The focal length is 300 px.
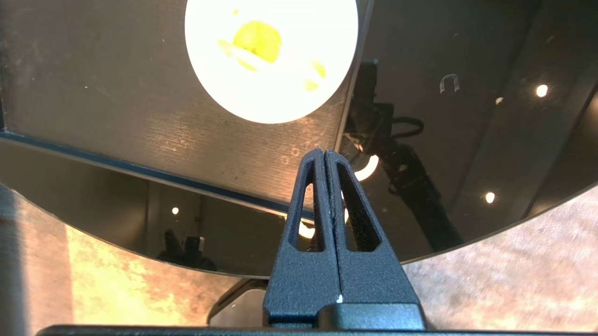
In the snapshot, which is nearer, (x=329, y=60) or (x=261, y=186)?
(x=329, y=60)

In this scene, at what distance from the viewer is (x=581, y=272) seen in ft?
2.24

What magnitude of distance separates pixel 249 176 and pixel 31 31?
0.25 m

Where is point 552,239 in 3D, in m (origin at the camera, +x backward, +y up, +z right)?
(-0.672, -0.158, 0.567)

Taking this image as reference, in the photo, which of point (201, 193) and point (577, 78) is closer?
point (577, 78)

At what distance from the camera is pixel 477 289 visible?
0.74 metres

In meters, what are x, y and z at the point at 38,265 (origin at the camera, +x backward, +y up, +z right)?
(-1.015, -0.329, -0.893)

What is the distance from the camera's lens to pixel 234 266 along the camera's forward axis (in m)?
0.32

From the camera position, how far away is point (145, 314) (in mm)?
981

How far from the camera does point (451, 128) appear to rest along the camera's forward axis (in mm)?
241

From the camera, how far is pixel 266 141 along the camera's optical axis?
0.886 ft

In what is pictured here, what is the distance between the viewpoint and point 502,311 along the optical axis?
746mm

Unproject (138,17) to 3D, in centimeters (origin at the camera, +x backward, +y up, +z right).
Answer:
(-26.0, 13.3, -14.1)

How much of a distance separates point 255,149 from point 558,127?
241mm

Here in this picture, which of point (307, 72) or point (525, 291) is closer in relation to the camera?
point (307, 72)

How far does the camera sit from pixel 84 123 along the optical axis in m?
0.30

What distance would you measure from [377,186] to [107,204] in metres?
0.29

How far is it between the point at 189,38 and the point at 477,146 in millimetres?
238

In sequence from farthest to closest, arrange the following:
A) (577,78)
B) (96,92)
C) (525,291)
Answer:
(525,291) → (96,92) → (577,78)

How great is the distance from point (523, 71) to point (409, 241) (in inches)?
6.39

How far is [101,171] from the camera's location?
0.32 m

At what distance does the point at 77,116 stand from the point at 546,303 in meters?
0.99

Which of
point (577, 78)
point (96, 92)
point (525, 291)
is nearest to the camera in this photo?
point (577, 78)
